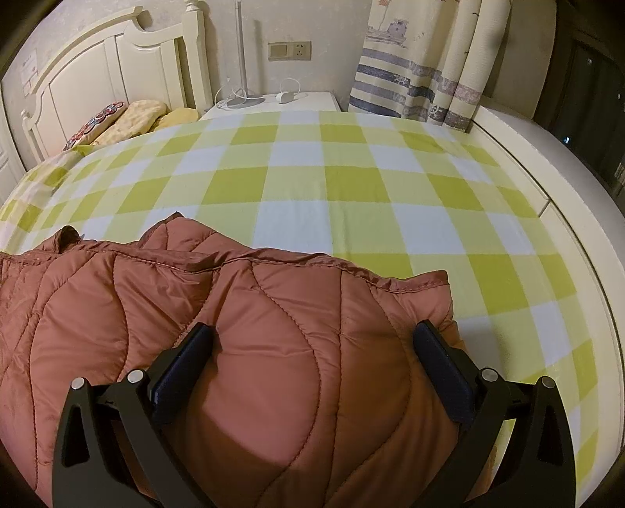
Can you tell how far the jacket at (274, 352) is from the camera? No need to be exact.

0.10 meters

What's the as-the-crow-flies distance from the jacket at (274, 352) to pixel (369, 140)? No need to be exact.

0.28 meters

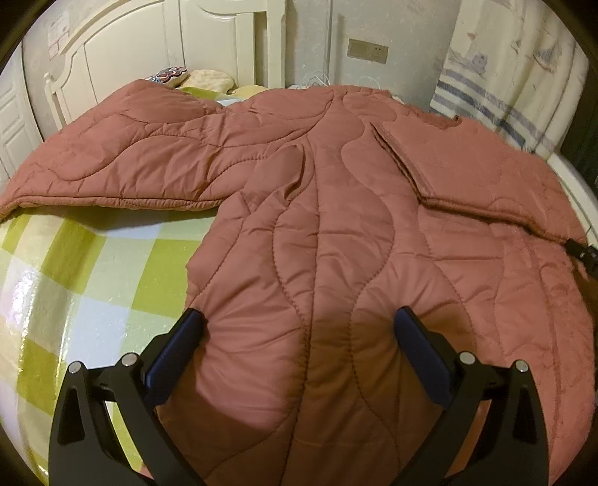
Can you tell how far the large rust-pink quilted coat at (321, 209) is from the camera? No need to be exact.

0.14 meters

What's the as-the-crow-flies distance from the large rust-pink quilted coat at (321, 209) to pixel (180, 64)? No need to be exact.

1.14 meters

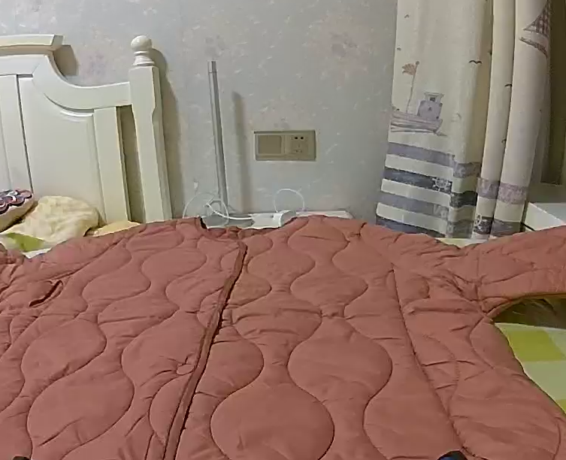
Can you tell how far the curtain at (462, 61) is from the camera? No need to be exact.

0.83 meters

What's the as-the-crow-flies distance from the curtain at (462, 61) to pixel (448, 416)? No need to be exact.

0.76 meters

